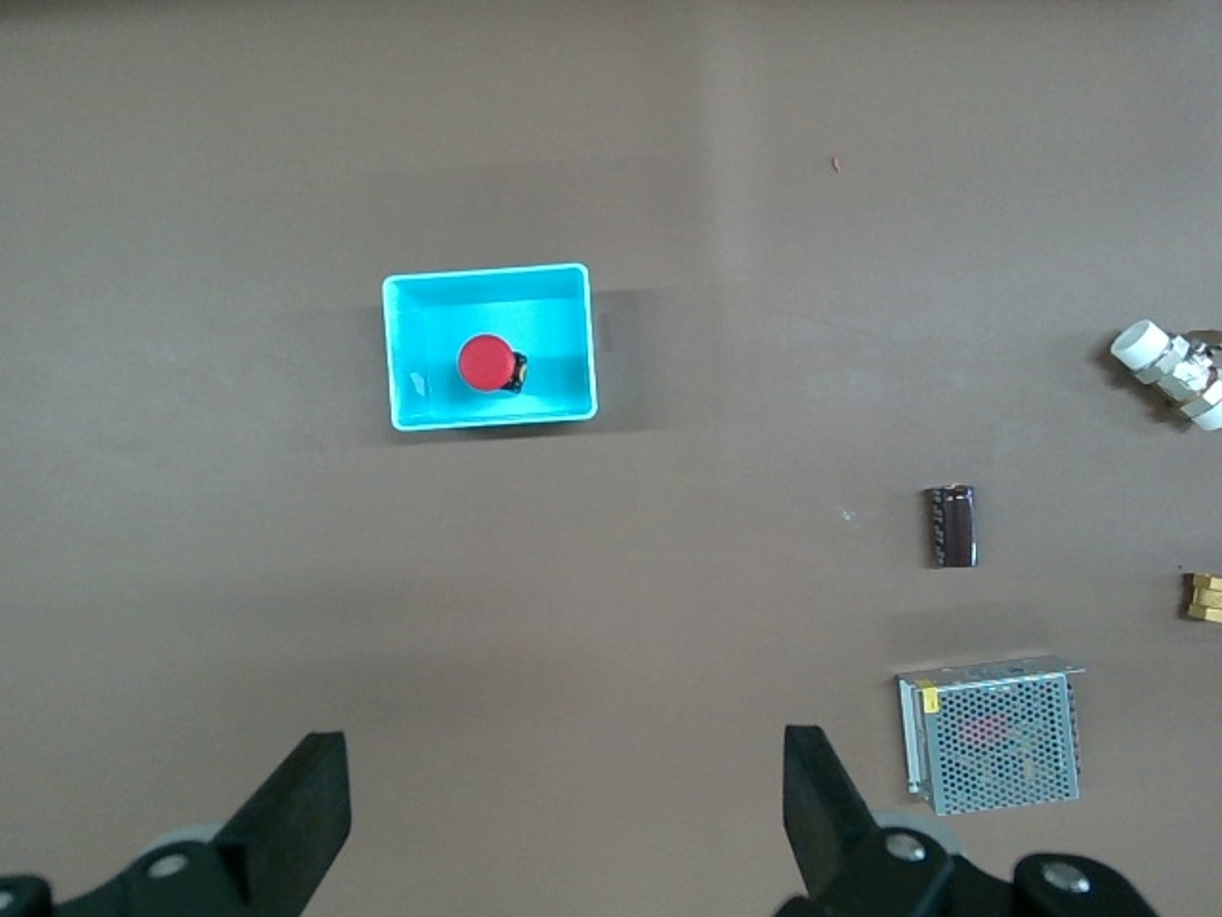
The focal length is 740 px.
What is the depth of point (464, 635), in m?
0.588
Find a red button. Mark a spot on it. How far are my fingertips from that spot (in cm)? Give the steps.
Where the fingertips would meet: at (570, 746), depth ≈ 16.4 cm
Red button: at (491, 360), depth ≈ 50.6 cm
Forward = object depth − fingertip depth = 50.6 − 16.4 = 34.2 cm
Right of the fingertips ≈ -7.5 cm
Down from the fingertips ≈ -13.5 cm
Total distance = √(forward² + right² + down²) = √(34.2² + (-7.5)² + (-13.5)²) = 37.5 cm
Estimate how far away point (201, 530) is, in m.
0.589
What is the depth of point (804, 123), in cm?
57.3
